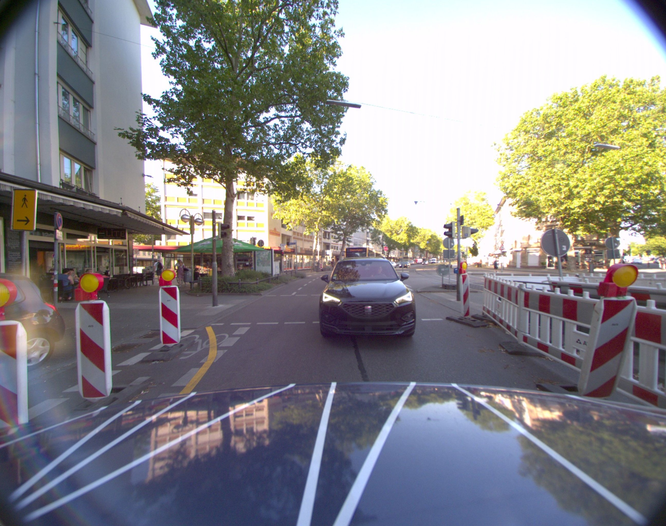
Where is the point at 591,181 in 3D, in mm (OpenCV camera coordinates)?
(26659, -8684, 24243)

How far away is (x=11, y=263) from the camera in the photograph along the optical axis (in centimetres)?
801

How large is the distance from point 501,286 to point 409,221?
7721 cm

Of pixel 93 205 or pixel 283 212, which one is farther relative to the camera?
pixel 283 212

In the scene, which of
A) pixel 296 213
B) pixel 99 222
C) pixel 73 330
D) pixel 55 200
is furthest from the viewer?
pixel 296 213

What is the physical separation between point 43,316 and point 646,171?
122 feet

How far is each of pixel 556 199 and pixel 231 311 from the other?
31.7 m

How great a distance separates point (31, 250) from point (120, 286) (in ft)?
12.1

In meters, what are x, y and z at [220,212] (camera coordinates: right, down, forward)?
(-15.04, -7.04, 30.86)

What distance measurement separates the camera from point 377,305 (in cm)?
405

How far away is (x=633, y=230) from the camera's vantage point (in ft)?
100

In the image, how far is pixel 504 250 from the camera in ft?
93.3

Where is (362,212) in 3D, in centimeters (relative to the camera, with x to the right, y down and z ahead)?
(486, -911, 4003)

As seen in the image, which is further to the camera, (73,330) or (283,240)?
(283,240)

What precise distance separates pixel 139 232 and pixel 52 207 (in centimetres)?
929

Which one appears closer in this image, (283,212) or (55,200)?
(55,200)

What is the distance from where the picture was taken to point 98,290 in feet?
31.4

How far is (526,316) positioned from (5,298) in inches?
296

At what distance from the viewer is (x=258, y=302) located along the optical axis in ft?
32.3

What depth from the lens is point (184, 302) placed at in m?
9.81

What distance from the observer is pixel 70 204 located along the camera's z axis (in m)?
7.29

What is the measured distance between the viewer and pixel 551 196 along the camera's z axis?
24700mm

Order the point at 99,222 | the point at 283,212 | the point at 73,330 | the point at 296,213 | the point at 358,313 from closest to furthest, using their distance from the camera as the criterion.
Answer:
the point at 73,330, the point at 358,313, the point at 99,222, the point at 296,213, the point at 283,212
